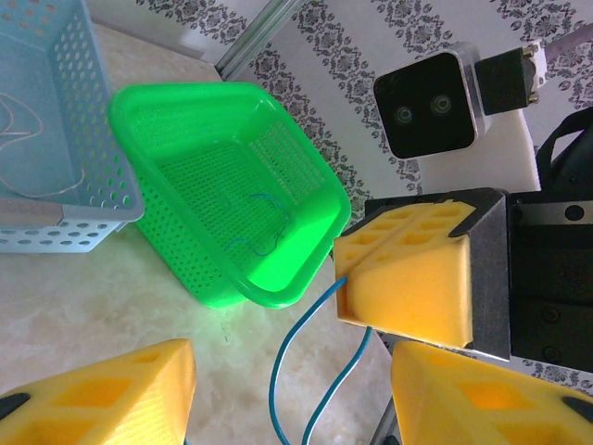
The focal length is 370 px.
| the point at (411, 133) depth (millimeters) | 170 |
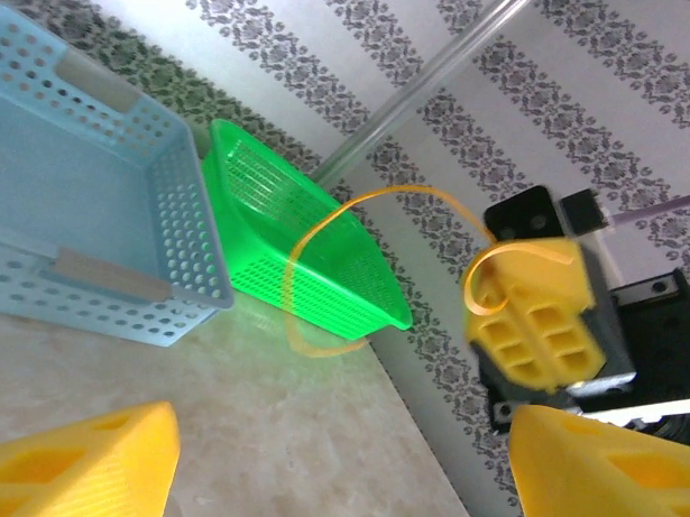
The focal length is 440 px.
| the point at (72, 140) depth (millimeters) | 475 |
